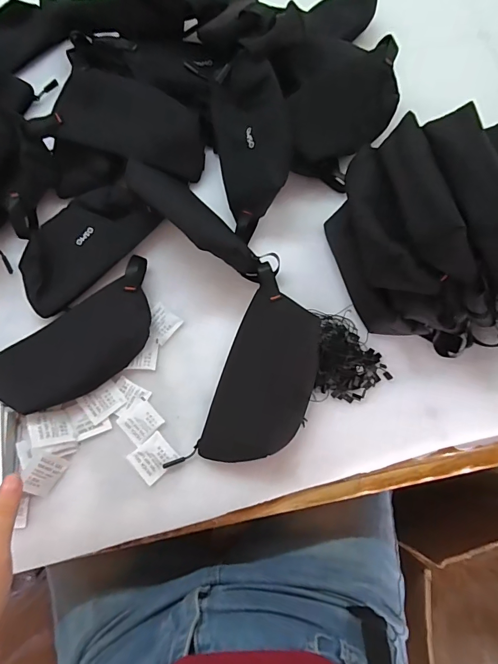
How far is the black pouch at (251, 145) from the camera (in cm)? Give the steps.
Edge pixels: (238, 50), (263, 215)
Real size: about 20.5 cm
Size in pixels = sqrt((263 - 238)^2 + (215 - 50)^2) = 167 px
Focal length: about 400 px
Distance = focal length * real size / size in pixels = 400 * 20.5 / 167 = 49.1 cm
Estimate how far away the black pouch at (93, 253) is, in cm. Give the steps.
Edge pixels: (32, 309), (147, 207)
Real size: about 19.0 cm
Size in pixels = sqrt((147 - 32)^2 + (309 - 207)^2) = 154 px
Distance = focal length * real size / size in pixels = 400 * 19.0 / 154 = 49.4 cm
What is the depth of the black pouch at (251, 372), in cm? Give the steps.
Edge pixels: (266, 262), (166, 468)
Real size: about 25.0 cm
Size in pixels = sqrt((266 - 166)^2 + (468 - 262)^2) = 229 px
Distance = focal length * real size / size in pixels = 400 * 25.0 / 229 = 43.7 cm
